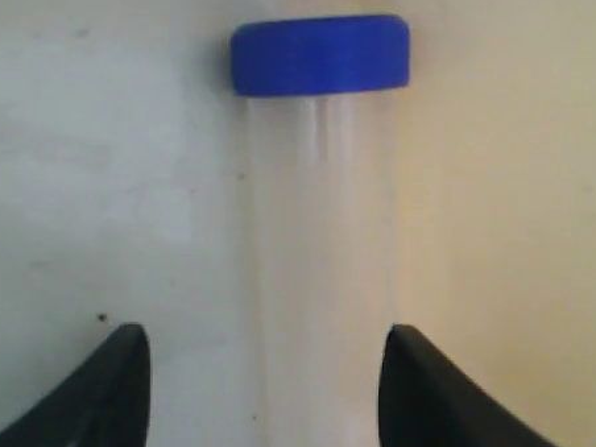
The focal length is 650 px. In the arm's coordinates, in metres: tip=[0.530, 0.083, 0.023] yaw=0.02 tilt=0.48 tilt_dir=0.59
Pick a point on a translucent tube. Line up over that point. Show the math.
Translucent tube: at (321, 148)
Going straight down, the gripper lands at: (229, 337)
Gap right in the picture ~ 0.014 m
Gap up in the picture ~ 0.041 m
Picture right, in the arm's axes = (cos(yaw), sin(yaw)) = (cos(0.02), sin(0.02)) = (1.000, 0.020)
Picture up, in the arm's axes = (-sin(yaw), cos(yaw)) = (-0.020, 1.000)
Move = gap right * picture right + gap up * picture up = 0.014 * (1.000, 0.020) + 0.041 * (-0.020, 1.000) = (0.013, 0.041) m
New position = tip + move = (0.530, 0.083) + (0.013, 0.041) = (0.543, 0.124) m
Distance to move = sqrt(0.013**2 + 0.041**2) = 0.043 m
Lined up to begin with (within 0.02 m)? 0.043 >= 0.02, so no
